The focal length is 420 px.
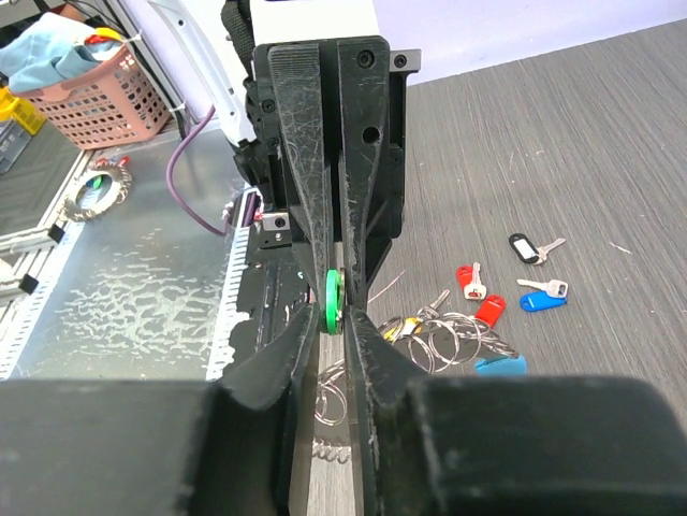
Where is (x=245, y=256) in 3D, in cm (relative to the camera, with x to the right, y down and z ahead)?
(-13.8, -1.0, 63.0)

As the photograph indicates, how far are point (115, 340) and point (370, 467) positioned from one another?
0.635 metres

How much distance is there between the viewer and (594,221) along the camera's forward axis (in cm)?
50.6

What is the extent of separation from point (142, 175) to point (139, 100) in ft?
0.526

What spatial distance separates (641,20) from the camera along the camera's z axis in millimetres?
737

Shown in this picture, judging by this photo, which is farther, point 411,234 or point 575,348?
point 411,234

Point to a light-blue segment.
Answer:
[499, 367]

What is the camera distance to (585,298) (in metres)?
0.454

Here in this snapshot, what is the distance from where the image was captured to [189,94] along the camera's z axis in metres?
0.864

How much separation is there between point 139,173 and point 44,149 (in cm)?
43.3

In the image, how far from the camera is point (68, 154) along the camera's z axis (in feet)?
3.351

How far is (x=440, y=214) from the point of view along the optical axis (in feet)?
1.897

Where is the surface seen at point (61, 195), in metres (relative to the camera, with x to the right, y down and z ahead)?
(-0.584, -0.143, 0.883)

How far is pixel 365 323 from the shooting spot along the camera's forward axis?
0.400 ft

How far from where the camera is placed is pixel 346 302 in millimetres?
165

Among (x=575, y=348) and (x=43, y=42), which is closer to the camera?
(x=575, y=348)

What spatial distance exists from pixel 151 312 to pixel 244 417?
2.060 feet

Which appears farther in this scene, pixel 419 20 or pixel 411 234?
pixel 419 20
